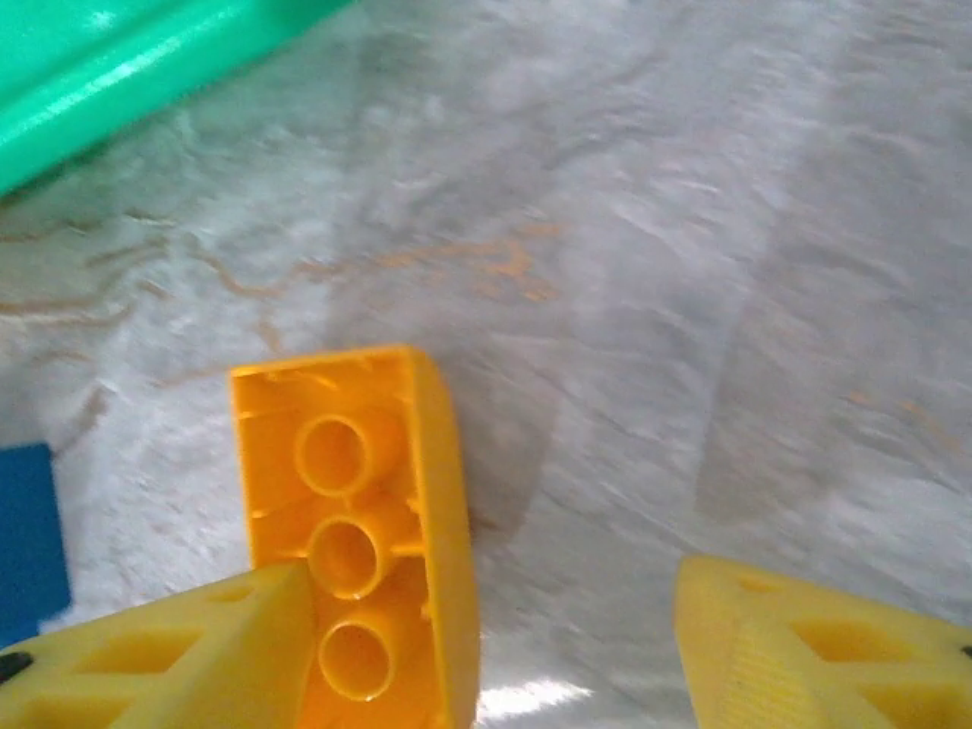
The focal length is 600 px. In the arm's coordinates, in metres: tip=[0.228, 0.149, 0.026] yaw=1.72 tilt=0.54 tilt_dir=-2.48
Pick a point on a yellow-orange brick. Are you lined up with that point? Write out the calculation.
Yellow-orange brick: pixel (357, 501)
Going straight down, the gripper lands at: (516, 561)
Offset right in the image ≈ -0.019 m
Offset up in the image ≈ 0.015 m
Image right, in the arm's axes = (cos(yaw), sin(yaw)) = (cos(1.72), sin(1.72)) = (-0.149, 0.989)
Image up, in the arm's axes = (-sin(yaw), cos(yaw)) = (-0.989, -0.149)
Move = offset right * image right + offset up * image up = -0.019 * (-0.149, 0.989) + 0.015 * (-0.989, -0.149) = (-0.012, -0.021) m
New position = tip + move = (0.228, 0.149) + (-0.012, -0.021) = (0.216, 0.128) m
Distance to move = sqrt((-0.012)^2 + (-0.021)^2) = 0.024 m
Lined up (within 0.02 m)? 0.024 >= 0.02, so no
